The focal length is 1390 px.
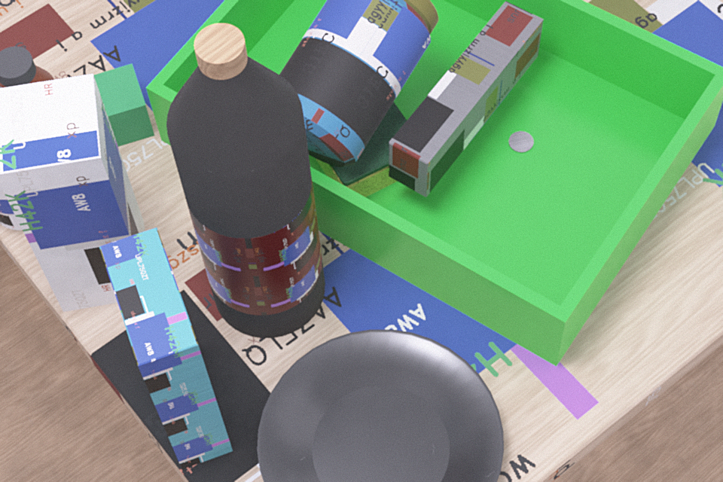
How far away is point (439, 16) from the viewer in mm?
1214

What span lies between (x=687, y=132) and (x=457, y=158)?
0.619 ft

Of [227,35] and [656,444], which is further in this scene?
[656,444]

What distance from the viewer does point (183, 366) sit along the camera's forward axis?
0.883m

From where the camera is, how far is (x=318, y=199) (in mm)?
1069

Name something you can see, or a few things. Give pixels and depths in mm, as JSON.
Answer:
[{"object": "cube", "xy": [124, 105], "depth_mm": 1129}]

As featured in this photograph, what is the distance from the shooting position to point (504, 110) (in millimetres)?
1163

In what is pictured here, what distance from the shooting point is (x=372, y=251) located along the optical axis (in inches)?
42.74

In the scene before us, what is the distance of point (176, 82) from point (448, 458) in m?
0.371

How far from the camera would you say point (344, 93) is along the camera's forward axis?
103.2cm

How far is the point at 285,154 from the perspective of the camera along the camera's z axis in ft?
2.868

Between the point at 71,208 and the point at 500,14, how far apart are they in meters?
0.384

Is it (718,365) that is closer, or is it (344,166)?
(344,166)

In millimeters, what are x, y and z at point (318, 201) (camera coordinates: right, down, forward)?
(-33, -31, 1073)

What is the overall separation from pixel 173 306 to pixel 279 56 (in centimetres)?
38.0

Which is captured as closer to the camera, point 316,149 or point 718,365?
point 316,149

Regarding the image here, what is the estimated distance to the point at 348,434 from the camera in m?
1.024

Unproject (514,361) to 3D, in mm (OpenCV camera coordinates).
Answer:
(116, 91, 1052)
